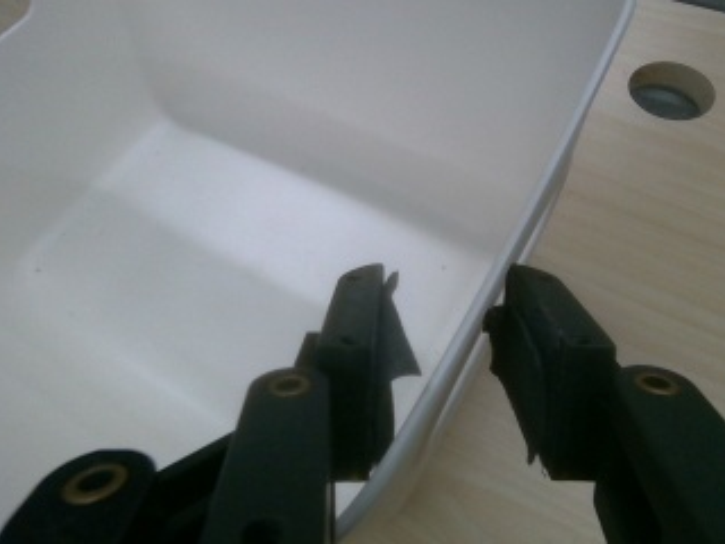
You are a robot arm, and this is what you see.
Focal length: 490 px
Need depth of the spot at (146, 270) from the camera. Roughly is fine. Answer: 0.27 m.
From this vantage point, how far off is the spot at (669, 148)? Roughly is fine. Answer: 0.26 m.
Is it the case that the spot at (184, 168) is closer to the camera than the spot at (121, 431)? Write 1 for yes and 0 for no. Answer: 0
